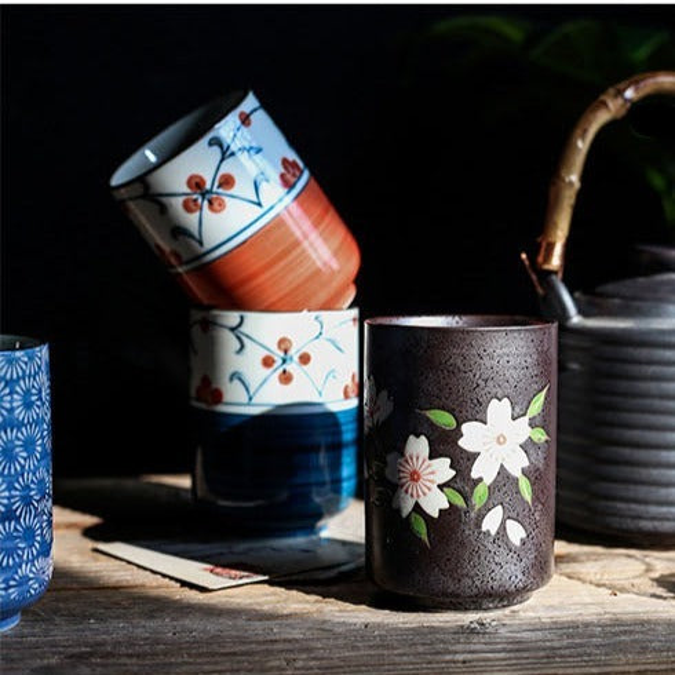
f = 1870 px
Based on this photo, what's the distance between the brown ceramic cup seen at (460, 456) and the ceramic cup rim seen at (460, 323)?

approx 0.060 meters

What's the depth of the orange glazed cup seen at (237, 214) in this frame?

0.687 meters.

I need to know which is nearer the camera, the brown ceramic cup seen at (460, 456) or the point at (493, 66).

Going with the brown ceramic cup seen at (460, 456).

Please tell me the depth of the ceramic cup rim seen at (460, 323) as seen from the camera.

The camera is 0.657 meters from the ceramic cup rim seen at (460, 323).

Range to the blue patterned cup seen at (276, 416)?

It's 0.703 meters away.

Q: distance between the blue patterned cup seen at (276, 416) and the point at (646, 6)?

I'd say 0.298 meters.

